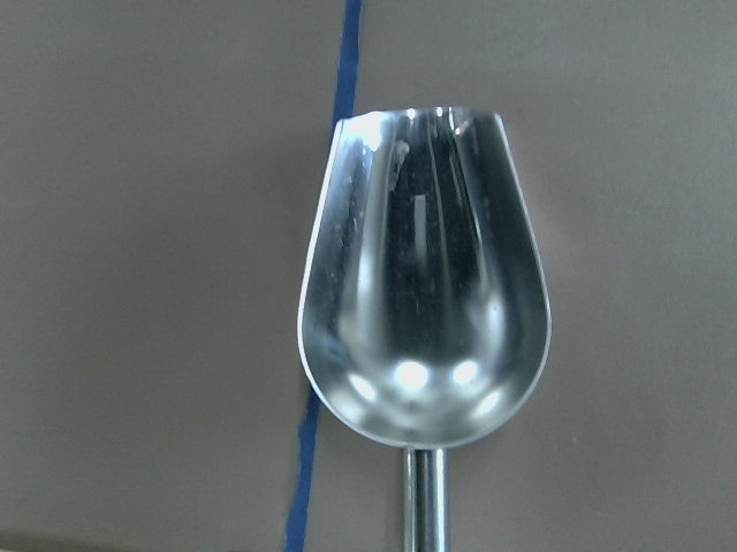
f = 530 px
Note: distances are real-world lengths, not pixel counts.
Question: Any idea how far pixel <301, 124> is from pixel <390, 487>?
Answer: Approximately 6.9 inches.

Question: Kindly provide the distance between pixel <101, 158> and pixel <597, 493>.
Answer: Approximately 11.2 inches.

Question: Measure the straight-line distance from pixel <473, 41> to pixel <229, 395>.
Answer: Approximately 7.9 inches.

